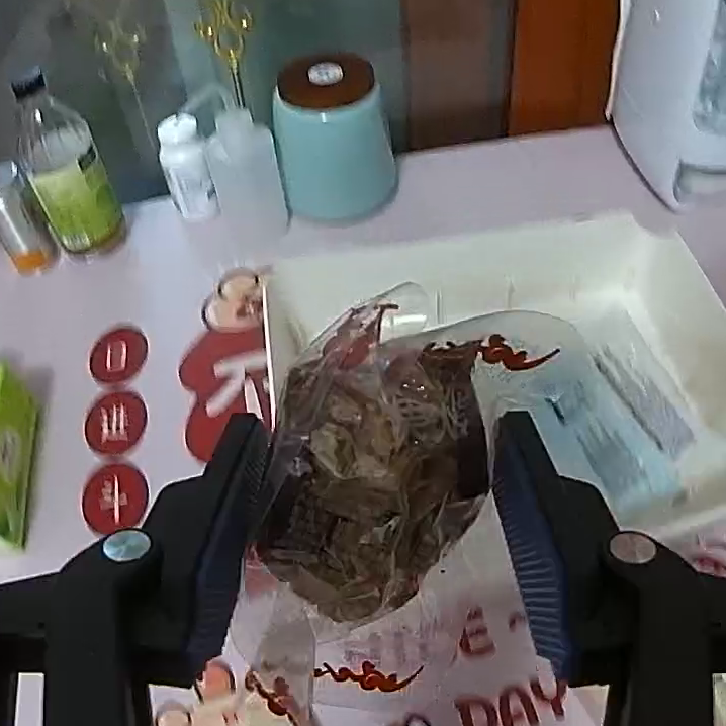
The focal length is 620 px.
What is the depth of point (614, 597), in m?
0.07
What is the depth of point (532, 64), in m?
0.65
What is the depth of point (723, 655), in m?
0.06
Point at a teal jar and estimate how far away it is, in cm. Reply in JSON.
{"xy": [337, 160], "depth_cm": 54.6}
